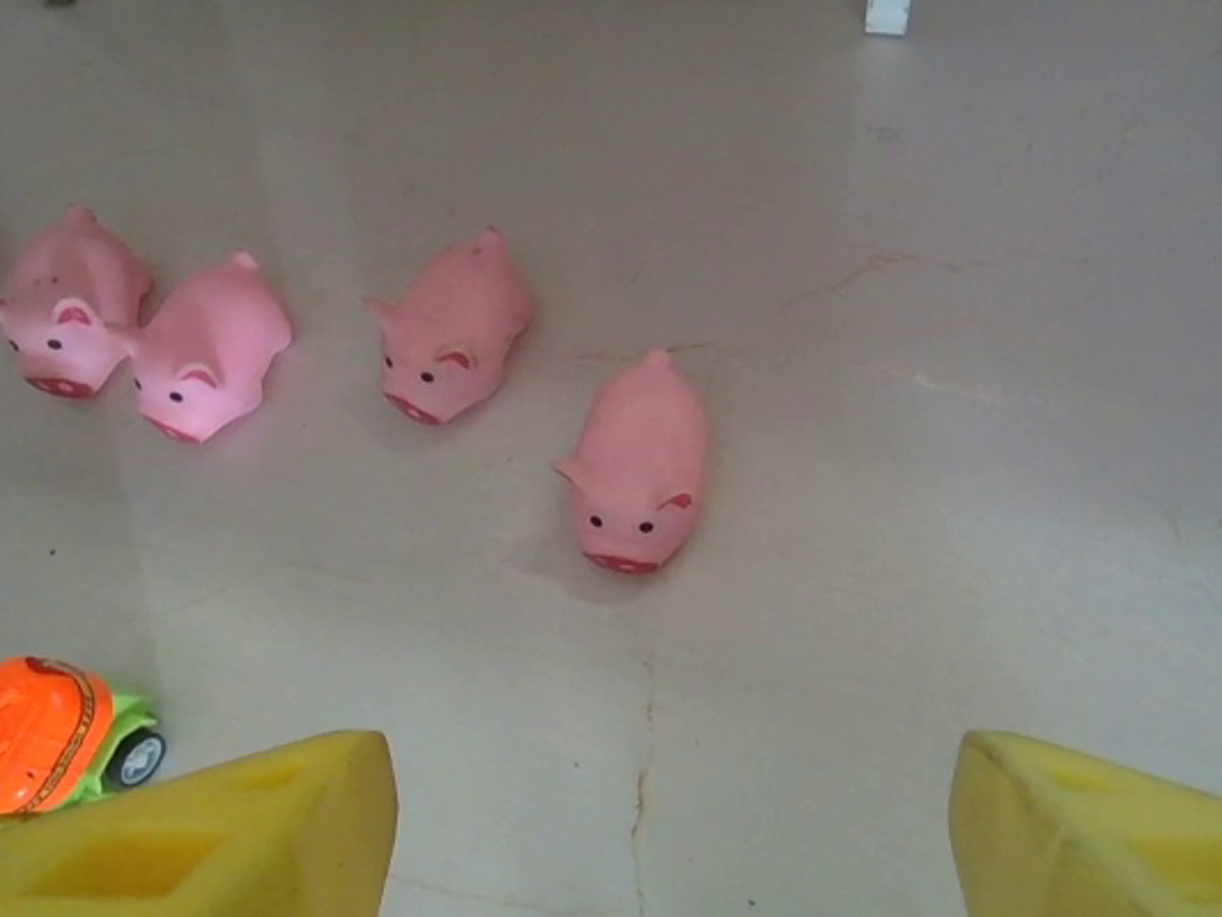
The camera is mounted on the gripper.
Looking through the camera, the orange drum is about 18.0 cm away.
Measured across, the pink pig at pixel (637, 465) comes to 3.1 cm.
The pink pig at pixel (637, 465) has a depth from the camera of 19.7 cm.
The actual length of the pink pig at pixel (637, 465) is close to 4.5 cm.
